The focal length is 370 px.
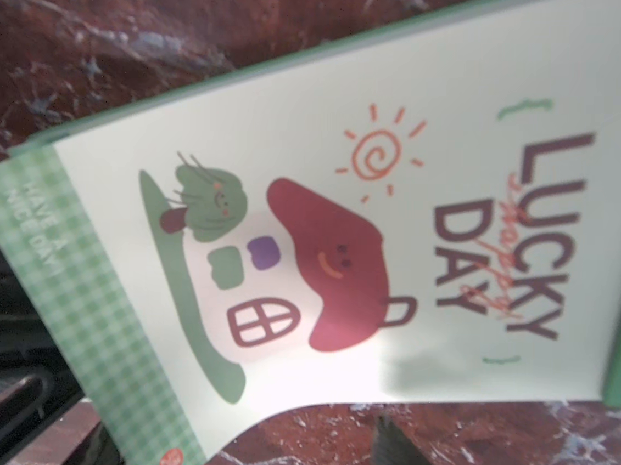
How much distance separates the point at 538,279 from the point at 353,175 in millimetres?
47

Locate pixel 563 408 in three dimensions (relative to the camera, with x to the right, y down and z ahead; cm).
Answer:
(7.9, 5.2, 13.7)

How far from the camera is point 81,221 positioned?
0.239 feet

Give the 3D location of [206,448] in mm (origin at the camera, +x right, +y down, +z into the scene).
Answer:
(-31, 59, 106)

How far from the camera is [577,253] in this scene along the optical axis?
88mm

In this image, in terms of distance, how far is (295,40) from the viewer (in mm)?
77

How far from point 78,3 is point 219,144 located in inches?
1.67

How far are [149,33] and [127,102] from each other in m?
0.016

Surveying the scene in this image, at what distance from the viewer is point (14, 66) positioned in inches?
3.01

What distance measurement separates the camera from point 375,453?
3.93 inches

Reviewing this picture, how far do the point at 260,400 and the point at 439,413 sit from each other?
0.066 m

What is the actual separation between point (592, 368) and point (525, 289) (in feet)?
0.109

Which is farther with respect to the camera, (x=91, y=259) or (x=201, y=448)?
(x=201, y=448)

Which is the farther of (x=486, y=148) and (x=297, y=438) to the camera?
(x=297, y=438)

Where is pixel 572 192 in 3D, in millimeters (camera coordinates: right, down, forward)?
(49, -7, 81)

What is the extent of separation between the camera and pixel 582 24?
0.222 feet

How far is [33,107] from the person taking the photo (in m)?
0.082

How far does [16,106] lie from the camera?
8.1 cm

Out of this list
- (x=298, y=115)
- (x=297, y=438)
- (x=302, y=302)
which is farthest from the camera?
(x=297, y=438)

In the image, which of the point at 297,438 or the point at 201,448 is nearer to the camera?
the point at 201,448

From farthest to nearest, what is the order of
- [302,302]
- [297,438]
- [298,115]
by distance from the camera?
1. [297,438]
2. [302,302]
3. [298,115]

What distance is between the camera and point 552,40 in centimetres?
6.8

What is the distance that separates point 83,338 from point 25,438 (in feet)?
0.090
